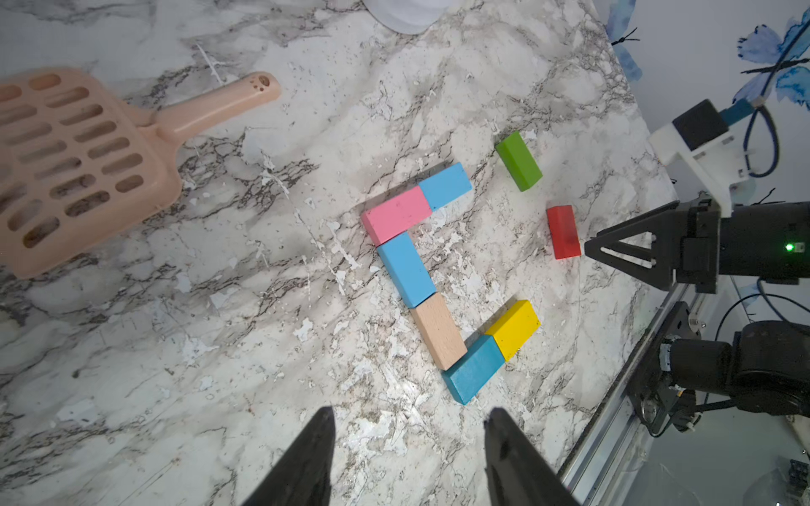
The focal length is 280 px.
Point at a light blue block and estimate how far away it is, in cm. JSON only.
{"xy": [398, 251], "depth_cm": 24.7}
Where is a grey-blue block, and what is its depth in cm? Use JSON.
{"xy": [448, 185], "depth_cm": 28.1}
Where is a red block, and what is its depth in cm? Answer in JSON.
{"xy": [561, 215], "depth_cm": 34.3}
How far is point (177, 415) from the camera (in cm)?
18.3
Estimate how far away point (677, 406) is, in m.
0.389
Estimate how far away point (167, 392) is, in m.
0.182
